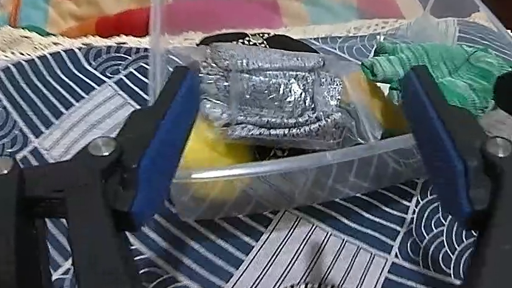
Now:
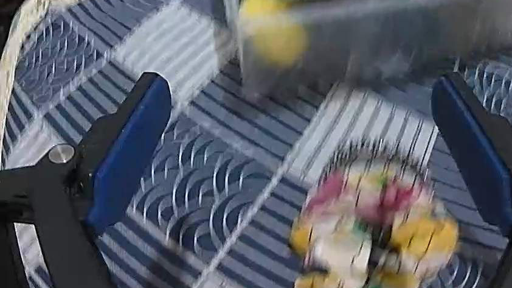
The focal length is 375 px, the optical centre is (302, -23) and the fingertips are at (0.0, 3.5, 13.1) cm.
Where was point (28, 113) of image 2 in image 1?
out of view
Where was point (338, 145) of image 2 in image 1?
[280, 278]
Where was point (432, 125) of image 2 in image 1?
[385, 259]
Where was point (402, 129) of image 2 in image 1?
[351, 264]
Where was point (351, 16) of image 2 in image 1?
[302, 167]
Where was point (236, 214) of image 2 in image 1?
out of view
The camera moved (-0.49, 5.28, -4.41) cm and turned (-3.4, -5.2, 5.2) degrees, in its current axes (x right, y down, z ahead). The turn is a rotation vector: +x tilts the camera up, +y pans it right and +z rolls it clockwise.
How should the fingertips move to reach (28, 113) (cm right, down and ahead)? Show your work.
Same point in image 1: out of view, so can't triangulate
Depth ≈ 19.0 cm
Right of the camera ≈ -18.4 cm
Down from the camera ≈ 9.2 cm
From the fingertips = (right, down, depth) − fingertips = (-18.4, 9.2, 19.0) − (0.0, 3.5, 13.1) = (-18.4, 5.7, 5.9) cm
Between the fingers? no
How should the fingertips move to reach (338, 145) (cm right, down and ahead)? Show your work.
Same point in image 1: (280, 278)
Lens distortion: too large to triangulate
Depth ≈ 20.7 cm
Right of the camera ≈ 2.2 cm
Down from the camera ≈ 10.0 cm
From the fingertips = (right, down, depth) − fingertips = (2.2, 10.0, 20.7) − (0.0, 3.5, 13.1) = (2.2, 6.5, 7.6) cm
Between the fingers? no
